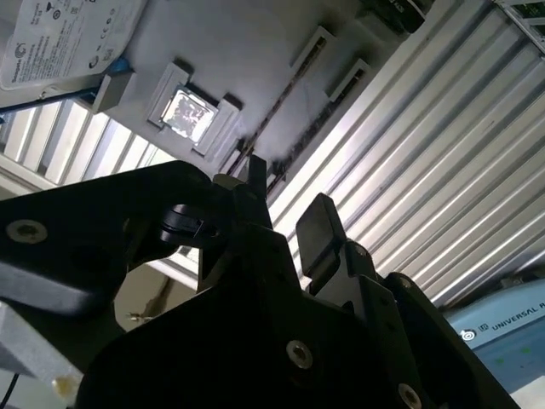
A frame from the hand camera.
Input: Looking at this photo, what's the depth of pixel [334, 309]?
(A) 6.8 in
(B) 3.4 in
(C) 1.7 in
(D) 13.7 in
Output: (B)
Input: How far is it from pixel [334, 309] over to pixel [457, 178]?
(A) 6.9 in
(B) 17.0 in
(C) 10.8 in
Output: (C)
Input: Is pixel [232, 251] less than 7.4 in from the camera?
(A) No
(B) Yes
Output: (B)
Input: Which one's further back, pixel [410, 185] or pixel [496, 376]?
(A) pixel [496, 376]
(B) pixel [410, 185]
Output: (A)
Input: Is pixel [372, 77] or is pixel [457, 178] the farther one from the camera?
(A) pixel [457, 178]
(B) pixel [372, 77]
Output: (A)
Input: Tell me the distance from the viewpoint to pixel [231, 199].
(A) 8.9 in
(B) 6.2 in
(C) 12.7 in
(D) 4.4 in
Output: (D)
